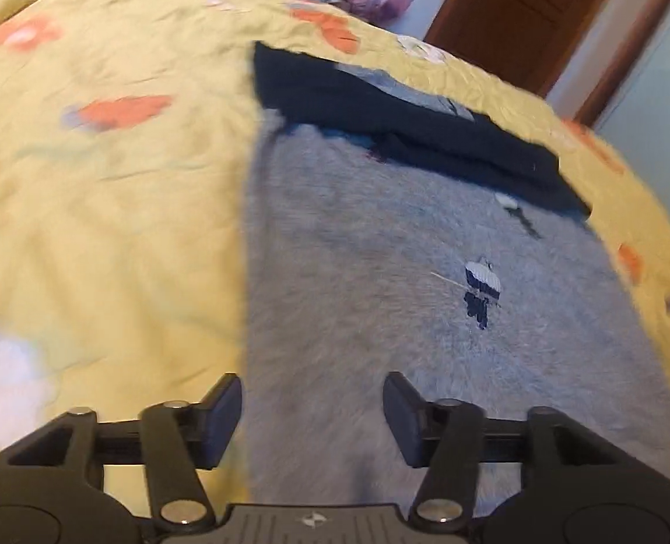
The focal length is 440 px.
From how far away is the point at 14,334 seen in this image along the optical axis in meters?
0.16

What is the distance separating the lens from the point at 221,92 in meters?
0.35

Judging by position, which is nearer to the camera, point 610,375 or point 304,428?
point 304,428

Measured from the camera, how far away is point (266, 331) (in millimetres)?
213

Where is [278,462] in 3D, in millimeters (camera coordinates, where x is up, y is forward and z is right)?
(-82, 175, -24)

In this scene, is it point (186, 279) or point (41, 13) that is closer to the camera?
point (186, 279)

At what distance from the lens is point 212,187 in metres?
0.27

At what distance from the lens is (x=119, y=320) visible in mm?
187

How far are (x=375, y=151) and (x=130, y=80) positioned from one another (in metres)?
0.22

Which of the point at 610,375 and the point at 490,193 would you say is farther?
the point at 490,193

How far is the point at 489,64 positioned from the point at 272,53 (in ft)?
7.68

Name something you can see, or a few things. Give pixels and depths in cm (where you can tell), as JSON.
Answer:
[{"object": "small grey knitted sweater", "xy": [424, 299], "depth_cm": 27.5}, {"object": "dark navy band", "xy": [407, 124]}, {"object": "yellow bedspread", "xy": [57, 218], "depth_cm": 20.6}]

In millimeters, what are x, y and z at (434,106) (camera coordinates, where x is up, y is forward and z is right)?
(205, 505, 124)

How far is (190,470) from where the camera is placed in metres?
0.07

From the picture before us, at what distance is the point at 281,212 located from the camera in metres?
0.27

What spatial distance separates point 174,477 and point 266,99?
0.34m

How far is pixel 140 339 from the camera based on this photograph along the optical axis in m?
0.19

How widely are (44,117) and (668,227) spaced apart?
0.97 meters
